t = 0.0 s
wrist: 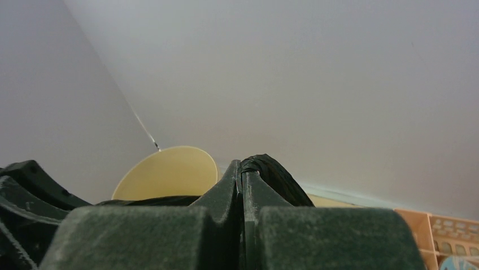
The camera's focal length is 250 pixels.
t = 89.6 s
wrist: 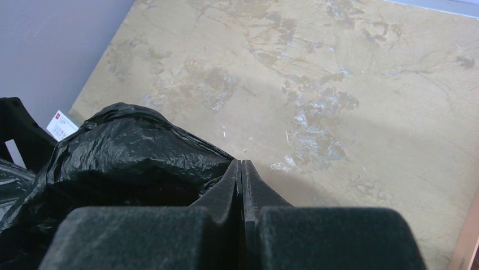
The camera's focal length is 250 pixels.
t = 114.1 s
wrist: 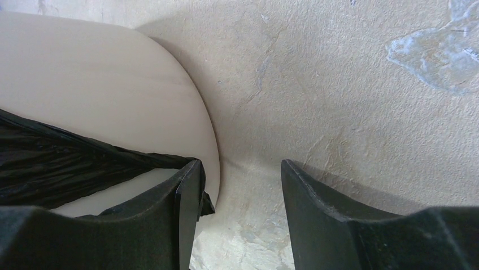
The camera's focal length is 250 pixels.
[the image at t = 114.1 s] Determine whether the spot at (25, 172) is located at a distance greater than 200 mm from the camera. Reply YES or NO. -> NO
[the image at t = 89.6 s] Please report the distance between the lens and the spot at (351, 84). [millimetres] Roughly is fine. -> 388 mm
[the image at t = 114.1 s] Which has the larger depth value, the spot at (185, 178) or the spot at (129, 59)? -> The spot at (129, 59)
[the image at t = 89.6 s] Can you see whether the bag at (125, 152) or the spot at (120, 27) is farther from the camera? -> The spot at (120, 27)
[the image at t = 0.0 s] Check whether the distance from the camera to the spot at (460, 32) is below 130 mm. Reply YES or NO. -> NO
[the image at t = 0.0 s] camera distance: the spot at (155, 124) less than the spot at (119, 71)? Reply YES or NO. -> NO
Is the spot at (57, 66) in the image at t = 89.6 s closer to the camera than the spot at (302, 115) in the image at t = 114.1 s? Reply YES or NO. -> NO
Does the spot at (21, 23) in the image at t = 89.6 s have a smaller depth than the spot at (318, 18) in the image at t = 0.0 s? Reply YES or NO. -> NO
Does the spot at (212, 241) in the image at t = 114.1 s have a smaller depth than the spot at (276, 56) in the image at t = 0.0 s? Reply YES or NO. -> YES
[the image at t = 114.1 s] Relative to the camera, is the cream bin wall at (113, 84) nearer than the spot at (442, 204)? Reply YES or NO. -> NO
